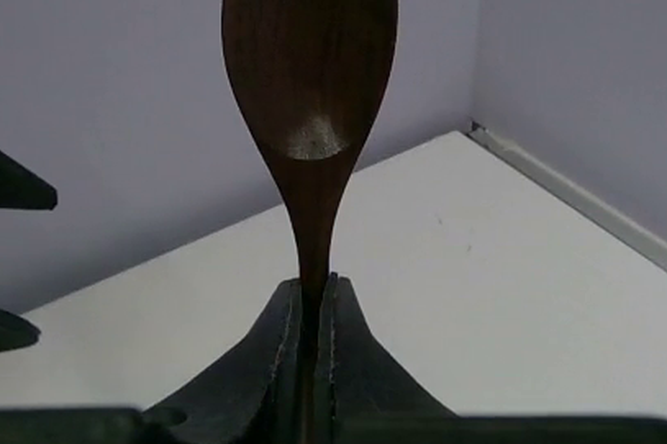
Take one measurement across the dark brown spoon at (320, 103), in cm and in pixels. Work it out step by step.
True size ≈ 2.8 cm
Endpoints: (236, 99), (378, 107)
Size in pixels = √((378 − 236)² + (107 − 99)²) = 142 px
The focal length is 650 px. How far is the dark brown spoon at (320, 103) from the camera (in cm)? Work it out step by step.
Depth = focal length × true size / size in pixels = 650 × 2.8 / 142 = 12.8 cm
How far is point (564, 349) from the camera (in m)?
0.574
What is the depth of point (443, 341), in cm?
58.9
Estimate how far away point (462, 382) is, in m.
0.553
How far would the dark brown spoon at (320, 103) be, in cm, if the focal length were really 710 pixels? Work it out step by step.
Depth = focal length × true size / size in pixels = 710 × 2.8 / 142 = 14.0 cm
